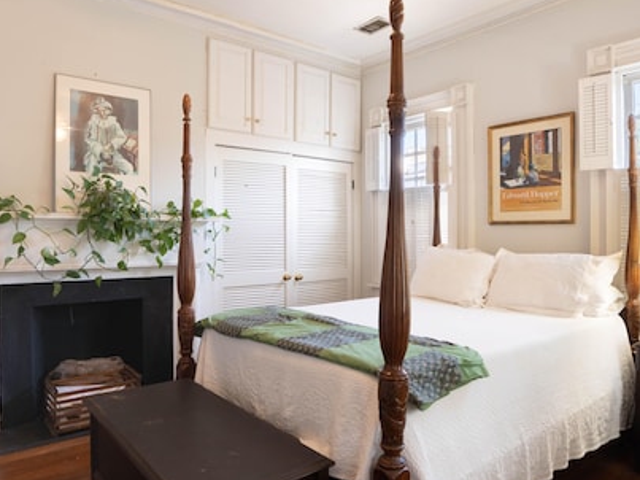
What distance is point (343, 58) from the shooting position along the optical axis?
4.60 m

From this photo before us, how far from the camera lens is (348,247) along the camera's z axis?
475 cm

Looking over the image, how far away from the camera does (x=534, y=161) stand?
3.41 metres

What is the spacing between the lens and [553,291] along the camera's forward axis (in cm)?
272

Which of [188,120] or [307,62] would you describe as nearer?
[188,120]

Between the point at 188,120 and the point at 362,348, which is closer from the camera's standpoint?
the point at 362,348

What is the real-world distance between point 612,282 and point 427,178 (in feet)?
5.67

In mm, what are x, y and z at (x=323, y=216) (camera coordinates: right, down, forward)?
(45, -213, 4594)

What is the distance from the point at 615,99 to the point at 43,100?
3.65 metres

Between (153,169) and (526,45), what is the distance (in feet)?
9.37

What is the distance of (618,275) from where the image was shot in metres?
2.92

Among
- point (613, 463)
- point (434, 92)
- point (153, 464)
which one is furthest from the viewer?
point (434, 92)

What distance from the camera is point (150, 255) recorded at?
3.53 metres

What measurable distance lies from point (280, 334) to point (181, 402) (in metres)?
0.49

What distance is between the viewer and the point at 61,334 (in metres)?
3.56

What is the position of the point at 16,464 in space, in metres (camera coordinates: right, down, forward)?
(-1.63, 1.22, 2.74)

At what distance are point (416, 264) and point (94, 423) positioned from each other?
8.46 feet

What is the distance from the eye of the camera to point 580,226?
3159 millimetres

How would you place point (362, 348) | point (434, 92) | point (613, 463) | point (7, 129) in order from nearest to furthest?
point (362, 348) → point (613, 463) → point (7, 129) → point (434, 92)

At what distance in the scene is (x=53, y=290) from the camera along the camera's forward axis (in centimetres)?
325

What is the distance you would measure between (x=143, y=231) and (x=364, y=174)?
7.22 feet

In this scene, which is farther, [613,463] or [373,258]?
[373,258]

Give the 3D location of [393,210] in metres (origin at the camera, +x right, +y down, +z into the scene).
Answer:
(0.22, -0.09, 1.46)
